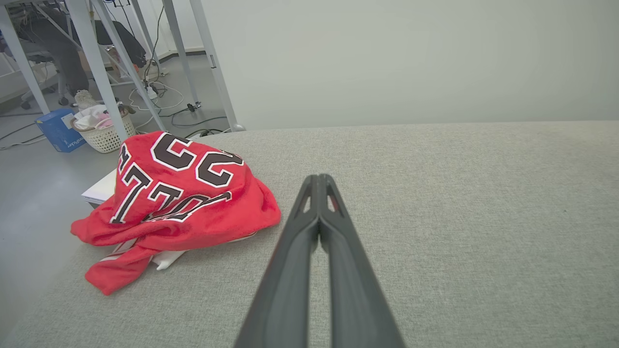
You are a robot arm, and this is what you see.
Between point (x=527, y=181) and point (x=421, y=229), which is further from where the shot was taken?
Point (x=527, y=181)

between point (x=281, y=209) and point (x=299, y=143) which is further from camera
Point (x=299, y=143)

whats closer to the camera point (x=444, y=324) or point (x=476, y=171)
Point (x=444, y=324)

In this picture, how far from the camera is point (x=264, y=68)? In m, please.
0.632 meters

